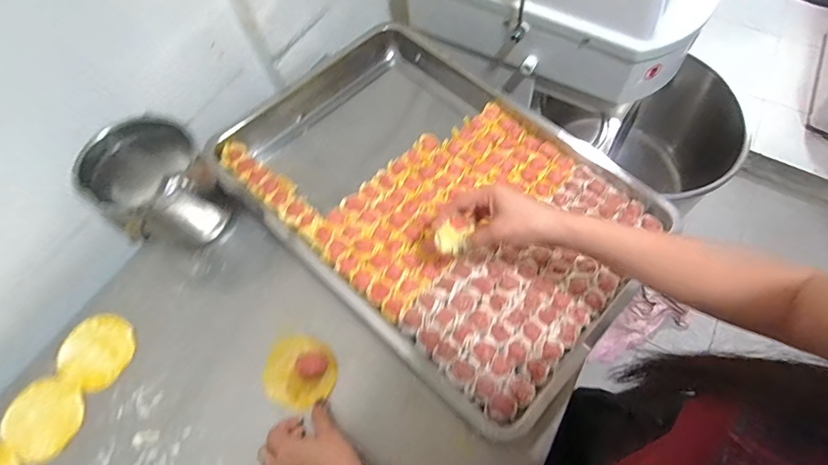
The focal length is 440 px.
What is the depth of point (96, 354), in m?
0.544
